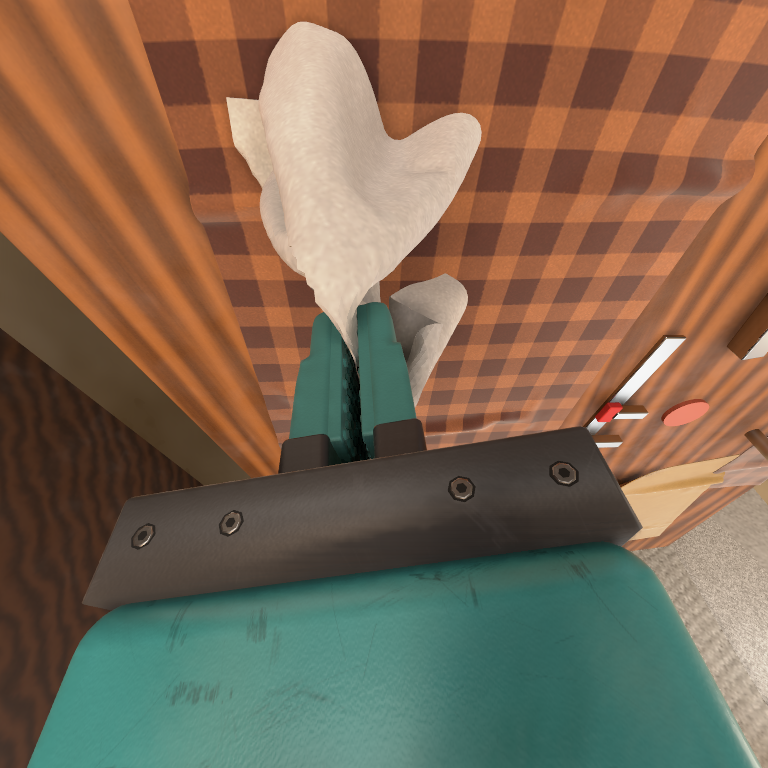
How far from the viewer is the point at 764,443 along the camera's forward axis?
53.5cm

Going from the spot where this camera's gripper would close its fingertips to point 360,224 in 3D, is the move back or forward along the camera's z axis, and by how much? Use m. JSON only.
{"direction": "back", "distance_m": 0.026}

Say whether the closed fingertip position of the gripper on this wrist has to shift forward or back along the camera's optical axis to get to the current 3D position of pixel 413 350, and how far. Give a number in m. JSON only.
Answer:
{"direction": "forward", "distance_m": 0.031}

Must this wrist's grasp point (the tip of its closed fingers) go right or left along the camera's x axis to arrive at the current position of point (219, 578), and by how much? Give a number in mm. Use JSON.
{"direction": "left", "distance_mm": 20}

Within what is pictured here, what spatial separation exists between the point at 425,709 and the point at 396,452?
41mm

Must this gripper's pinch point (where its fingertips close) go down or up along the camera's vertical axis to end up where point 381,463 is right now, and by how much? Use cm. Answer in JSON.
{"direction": "down", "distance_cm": 2.9}

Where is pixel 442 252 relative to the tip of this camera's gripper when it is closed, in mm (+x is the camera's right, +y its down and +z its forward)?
(56, -94, 155)

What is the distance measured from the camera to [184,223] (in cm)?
25.3

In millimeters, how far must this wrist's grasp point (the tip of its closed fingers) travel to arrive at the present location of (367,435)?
55

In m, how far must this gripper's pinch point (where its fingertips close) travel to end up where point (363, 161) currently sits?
0.08

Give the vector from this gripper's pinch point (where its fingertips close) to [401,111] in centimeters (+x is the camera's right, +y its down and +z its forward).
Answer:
(1.9, -15.4, 8.4)

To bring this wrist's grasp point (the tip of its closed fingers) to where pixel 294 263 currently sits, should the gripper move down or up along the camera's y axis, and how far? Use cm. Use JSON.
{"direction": "up", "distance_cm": 2.4}

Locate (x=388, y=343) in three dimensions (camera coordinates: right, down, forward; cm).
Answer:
(0.1, -1.2, 10.0)

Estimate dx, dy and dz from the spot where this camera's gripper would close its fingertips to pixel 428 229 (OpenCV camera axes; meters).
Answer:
(0.026, -0.046, 0.004)

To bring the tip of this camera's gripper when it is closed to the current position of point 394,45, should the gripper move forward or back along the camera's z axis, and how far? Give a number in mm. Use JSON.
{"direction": "forward", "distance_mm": 62}

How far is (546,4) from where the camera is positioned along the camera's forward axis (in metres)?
0.18

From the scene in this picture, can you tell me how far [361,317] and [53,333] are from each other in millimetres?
755

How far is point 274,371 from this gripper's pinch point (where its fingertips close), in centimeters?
26.4

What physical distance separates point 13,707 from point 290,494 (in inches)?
20.26

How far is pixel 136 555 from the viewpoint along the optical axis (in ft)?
0.21
